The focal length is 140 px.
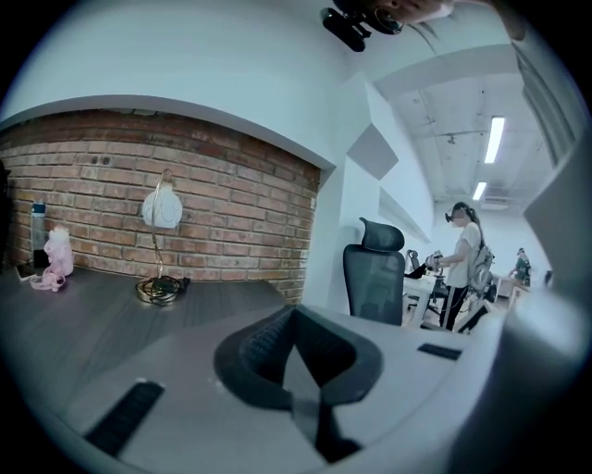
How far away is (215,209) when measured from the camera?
53.2 centimetres

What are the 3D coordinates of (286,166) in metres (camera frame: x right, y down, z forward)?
(-0.050, -0.374, 0.693)

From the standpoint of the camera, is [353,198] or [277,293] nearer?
[277,293]

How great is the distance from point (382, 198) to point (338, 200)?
790 mm

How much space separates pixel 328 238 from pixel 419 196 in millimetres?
2293

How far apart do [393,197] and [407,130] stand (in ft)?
5.521

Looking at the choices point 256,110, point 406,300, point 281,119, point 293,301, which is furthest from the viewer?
point 406,300

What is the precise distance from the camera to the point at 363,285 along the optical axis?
1.932 ft

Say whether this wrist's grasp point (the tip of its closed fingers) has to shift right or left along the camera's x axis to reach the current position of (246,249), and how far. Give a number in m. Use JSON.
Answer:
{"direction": "left", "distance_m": 0.234}

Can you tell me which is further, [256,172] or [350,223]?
[350,223]

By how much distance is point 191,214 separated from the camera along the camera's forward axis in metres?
0.477

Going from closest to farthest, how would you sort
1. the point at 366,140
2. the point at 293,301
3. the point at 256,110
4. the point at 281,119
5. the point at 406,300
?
the point at 256,110 → the point at 281,119 → the point at 366,140 → the point at 293,301 → the point at 406,300

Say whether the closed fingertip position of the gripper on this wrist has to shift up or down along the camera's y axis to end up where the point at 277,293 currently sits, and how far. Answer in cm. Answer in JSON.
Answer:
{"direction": "down", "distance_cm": 18.5}

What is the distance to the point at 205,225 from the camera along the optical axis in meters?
0.514

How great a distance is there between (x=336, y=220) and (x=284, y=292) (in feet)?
1.583

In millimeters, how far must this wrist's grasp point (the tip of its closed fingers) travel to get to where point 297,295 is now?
769

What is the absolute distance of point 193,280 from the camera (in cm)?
49.7

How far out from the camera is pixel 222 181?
532mm

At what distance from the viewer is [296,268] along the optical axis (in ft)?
2.594

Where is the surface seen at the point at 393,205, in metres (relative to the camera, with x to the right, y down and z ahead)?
(1.026, -0.332, 1.273)

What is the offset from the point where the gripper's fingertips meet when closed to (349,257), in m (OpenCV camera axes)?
(0.220, 0.037, 0.461)

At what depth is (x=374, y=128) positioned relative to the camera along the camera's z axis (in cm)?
54.9

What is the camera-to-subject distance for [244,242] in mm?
614

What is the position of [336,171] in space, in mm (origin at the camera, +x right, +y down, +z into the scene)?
(223, -358, 712)

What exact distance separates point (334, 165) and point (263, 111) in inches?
17.42

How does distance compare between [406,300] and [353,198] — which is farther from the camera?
[406,300]

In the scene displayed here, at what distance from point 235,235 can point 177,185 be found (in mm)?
319
